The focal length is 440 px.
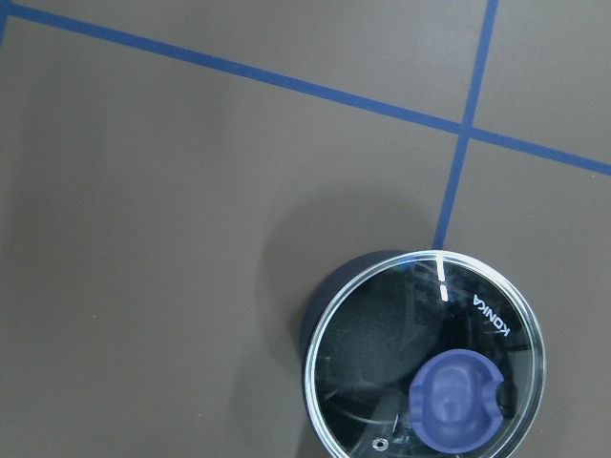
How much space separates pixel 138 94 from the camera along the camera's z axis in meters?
0.367

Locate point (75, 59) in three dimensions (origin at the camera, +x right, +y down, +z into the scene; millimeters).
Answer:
(-187, -140, 360)

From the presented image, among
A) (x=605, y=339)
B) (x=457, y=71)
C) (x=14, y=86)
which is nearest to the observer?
(x=14, y=86)

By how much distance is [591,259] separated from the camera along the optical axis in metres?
0.419

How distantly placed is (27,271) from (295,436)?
26.7 cm

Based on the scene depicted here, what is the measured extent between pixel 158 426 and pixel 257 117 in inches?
10.93

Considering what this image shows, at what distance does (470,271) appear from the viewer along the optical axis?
337mm

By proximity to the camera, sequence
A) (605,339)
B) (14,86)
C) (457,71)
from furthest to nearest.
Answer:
(605,339), (457,71), (14,86)

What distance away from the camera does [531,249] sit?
0.412 m

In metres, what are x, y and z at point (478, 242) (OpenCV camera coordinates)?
(0.159, 0.011, 0.406)

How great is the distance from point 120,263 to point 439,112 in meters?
0.307

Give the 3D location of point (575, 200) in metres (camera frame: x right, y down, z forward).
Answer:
(0.253, -0.028, 0.415)

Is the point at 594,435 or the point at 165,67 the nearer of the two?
the point at 165,67

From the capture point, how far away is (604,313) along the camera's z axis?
423mm

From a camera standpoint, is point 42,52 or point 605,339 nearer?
point 42,52

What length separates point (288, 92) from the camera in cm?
38.1

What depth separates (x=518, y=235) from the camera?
41.0 cm

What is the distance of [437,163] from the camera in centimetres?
39.8

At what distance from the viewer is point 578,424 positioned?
1.390 feet

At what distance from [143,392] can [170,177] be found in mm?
184

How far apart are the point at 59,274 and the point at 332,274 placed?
0.228 meters

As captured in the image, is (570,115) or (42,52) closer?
(42,52)

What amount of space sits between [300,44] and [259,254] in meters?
0.184
